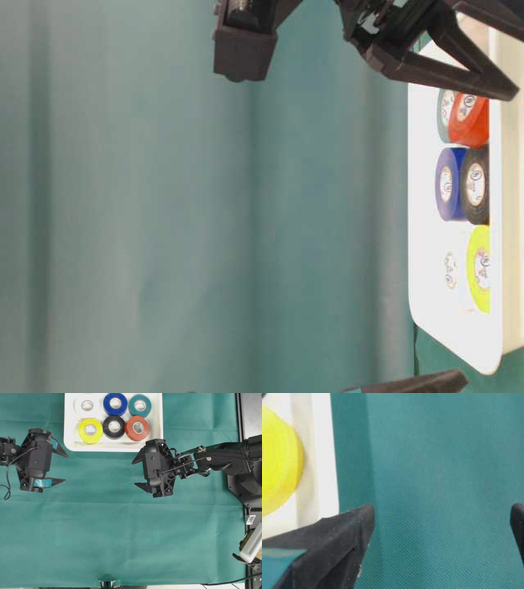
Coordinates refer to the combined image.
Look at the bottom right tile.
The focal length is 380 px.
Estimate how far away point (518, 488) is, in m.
0.240
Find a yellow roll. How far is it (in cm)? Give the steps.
Pixel: (272, 460)
Opposite edges: (274, 412), (274, 511)
Size in pixels = 511 - 412 = 99 px
Real size ≈ 6.4 cm
Depth = focal length × real size / size in pixels = 380 × 6.4 / 99 = 24.6 cm
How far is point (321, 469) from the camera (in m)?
0.215
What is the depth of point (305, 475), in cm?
25.6
